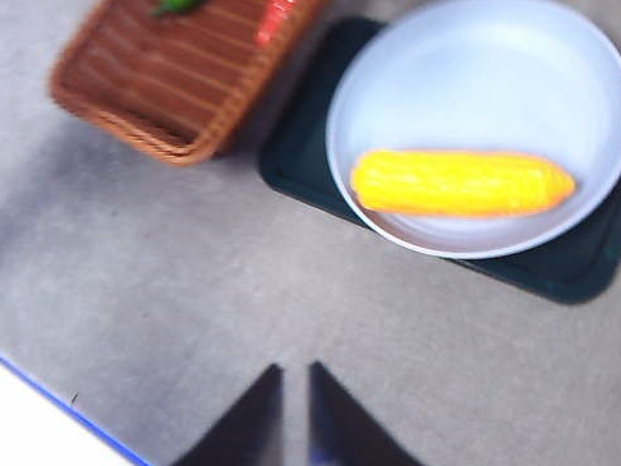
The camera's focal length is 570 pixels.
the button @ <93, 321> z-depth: button not found
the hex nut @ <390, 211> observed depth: no hex nut in this image
